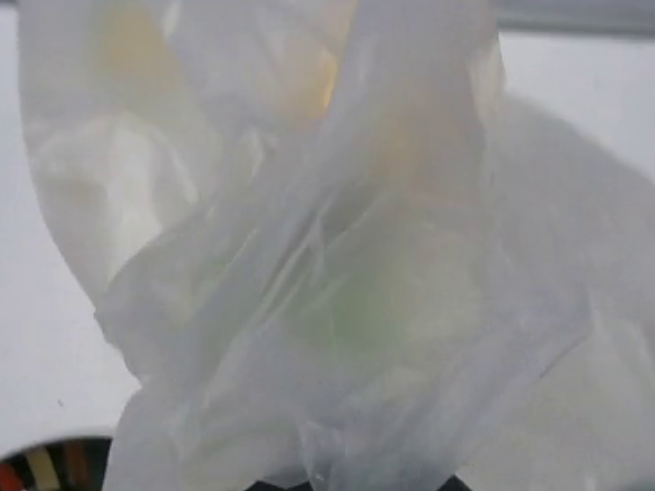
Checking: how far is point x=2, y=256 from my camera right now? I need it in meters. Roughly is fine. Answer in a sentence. Point x=2, y=256 appears at a camera distance of 0.50 meters.
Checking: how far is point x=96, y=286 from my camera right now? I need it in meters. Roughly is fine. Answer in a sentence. Point x=96, y=286 appears at a camera distance of 0.46 meters.
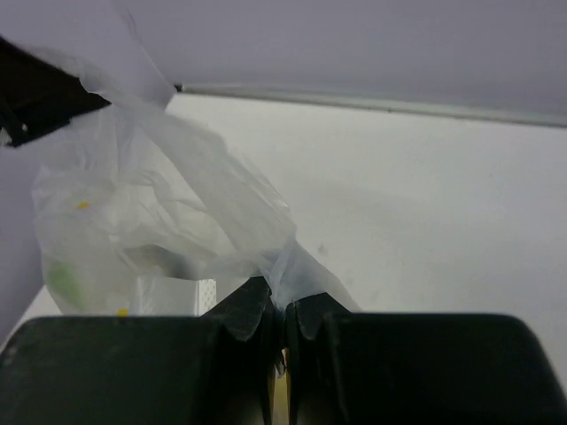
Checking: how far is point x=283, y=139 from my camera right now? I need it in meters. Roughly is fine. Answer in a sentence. Point x=283, y=139 appears at a camera distance of 0.60 meters.
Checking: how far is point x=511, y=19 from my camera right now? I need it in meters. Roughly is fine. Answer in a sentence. Point x=511, y=19 appears at a camera distance of 0.40 meters.
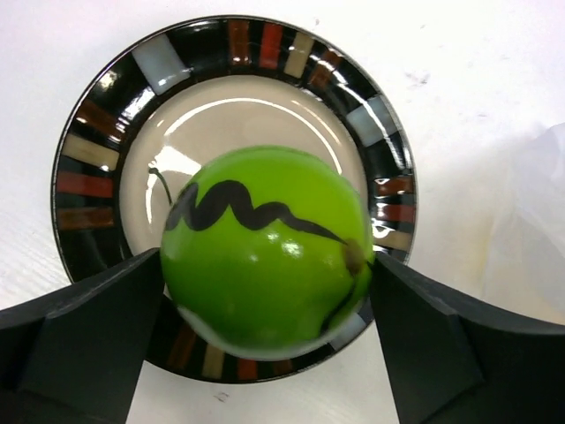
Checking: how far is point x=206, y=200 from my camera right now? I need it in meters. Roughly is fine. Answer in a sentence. Point x=206, y=200 appears at a camera distance of 0.12 meters.
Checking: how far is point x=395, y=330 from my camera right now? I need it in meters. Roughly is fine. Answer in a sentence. Point x=395, y=330 appears at a camera distance of 0.11 meters.
